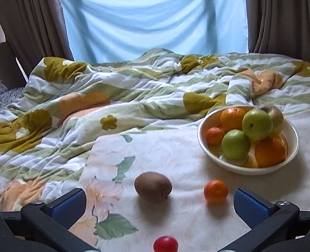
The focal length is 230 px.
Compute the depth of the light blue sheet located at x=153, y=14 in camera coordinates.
1.473 m

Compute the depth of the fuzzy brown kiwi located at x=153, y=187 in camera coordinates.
0.337 m

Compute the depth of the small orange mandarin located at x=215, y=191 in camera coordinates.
0.320 m

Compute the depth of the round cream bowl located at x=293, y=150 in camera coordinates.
0.355 m

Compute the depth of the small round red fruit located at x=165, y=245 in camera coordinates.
0.268 m

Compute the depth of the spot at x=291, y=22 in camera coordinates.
1.231 m

